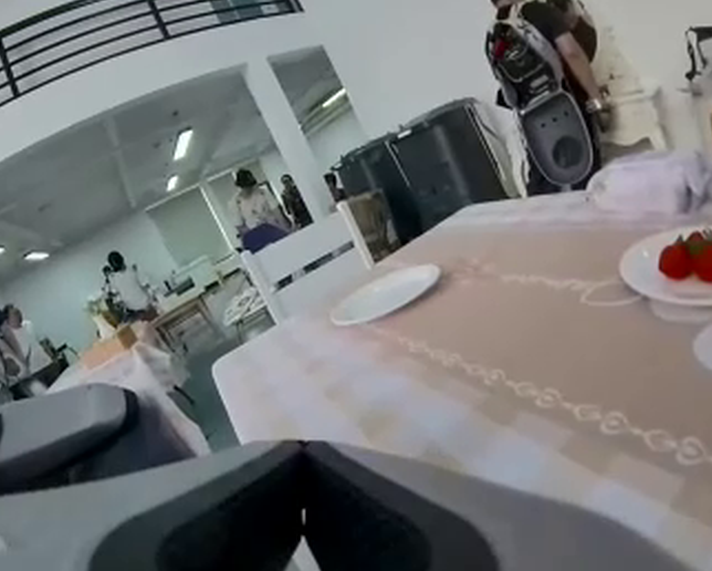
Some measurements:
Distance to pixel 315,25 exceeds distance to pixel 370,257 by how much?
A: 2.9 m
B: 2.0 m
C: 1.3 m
B
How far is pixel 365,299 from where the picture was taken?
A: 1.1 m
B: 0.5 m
B
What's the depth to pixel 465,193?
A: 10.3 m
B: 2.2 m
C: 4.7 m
B
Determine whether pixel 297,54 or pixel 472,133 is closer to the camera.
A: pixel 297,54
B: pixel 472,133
B
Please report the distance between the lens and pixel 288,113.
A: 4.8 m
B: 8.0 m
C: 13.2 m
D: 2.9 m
D
